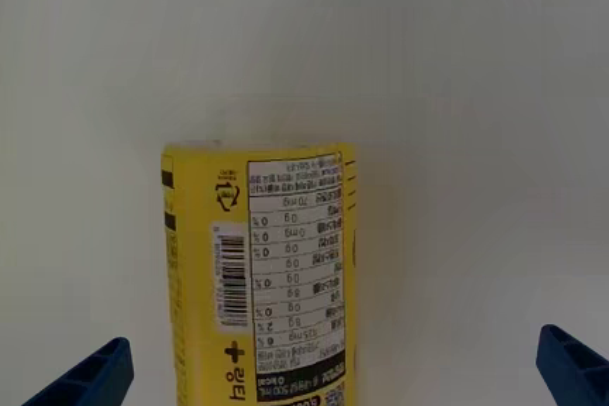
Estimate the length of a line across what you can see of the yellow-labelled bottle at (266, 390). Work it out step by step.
True span ≈ 5.8 cm
Endpoints: (178, 390), (354, 390)
Span in pixels = 354 - 178 = 176 px
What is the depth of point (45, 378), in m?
0.284
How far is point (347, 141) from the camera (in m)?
0.204
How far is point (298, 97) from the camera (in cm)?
20.8
